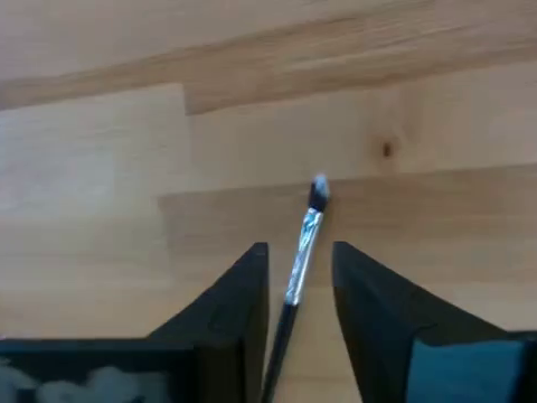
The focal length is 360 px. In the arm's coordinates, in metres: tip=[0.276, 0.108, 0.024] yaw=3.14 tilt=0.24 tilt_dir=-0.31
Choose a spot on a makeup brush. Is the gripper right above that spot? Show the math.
Makeup brush: pixel (302, 241)
Where the gripper would land: (319, 219)
Gap right in the image ≈ -0.006 m
Gap up in the image ≈ -0.011 m
Image right, in the arm's axes = (cos(yaw), sin(yaw)) = (cos(3.14), sin(3.14)) = (-1.000, 0.002)
Image up, in the arm's axes = (-sin(yaw), cos(yaw)) = (-0.002, -1.000)
Move = gap right * image right + gap up * image up = -0.006 * (-1.000, 0.002) + (-0.011) * (-0.002, -1.000) = (0.006, 0.011) m
Target = tip + move = (0.276, 0.108) + (0.006, 0.011) = (0.282, 0.119) m
Distance to move = sqrt(0.006^2 + 0.011^2) = 0.013 m
Lined up (within 0.02 m)? 0.013 < 0.02, so yes
